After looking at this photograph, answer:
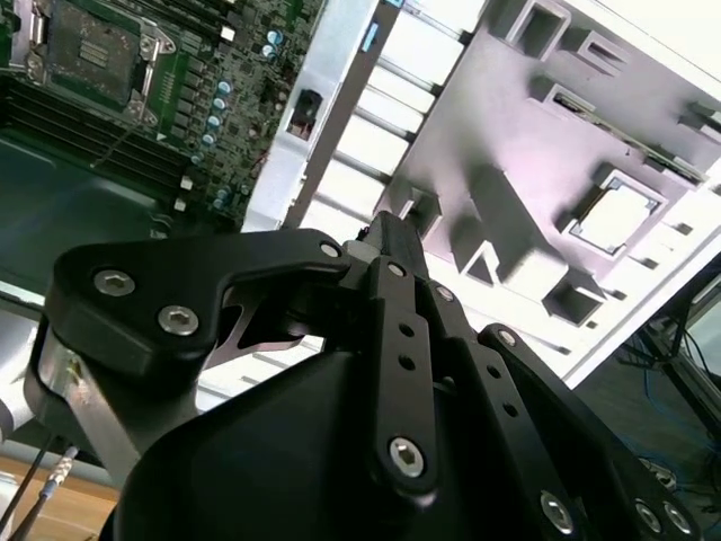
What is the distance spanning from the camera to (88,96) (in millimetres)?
324

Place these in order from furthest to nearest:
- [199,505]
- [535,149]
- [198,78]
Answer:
1. [535,149]
2. [198,78]
3. [199,505]

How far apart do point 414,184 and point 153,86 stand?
20.9 cm

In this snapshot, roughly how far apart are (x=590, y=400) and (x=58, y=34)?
1848 millimetres

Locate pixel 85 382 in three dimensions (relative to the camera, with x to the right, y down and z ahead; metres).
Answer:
(-0.045, 0.019, 0.073)

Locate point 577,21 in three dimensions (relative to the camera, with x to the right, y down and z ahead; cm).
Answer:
(14.7, -16.5, 29.8)

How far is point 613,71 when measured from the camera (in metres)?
0.295

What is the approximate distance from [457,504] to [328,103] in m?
0.152

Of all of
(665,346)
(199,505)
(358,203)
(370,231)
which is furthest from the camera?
(665,346)

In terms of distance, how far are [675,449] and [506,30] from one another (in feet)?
6.952

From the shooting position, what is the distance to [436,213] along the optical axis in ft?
1.118

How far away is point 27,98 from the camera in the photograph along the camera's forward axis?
0.326 metres

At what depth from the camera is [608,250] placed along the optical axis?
0.377 m

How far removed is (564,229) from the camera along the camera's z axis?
36.9 cm

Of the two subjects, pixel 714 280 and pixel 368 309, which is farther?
pixel 714 280

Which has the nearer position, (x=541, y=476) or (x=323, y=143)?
(x=541, y=476)

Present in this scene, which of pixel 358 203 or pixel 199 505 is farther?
pixel 358 203

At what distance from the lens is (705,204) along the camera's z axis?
372 millimetres

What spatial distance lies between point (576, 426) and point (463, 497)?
4.0 centimetres

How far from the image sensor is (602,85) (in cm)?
32.1

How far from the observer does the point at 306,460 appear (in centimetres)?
6.6

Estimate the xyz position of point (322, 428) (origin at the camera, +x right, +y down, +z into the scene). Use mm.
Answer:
(-6, 26, 72)

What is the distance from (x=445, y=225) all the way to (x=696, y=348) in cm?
108.7
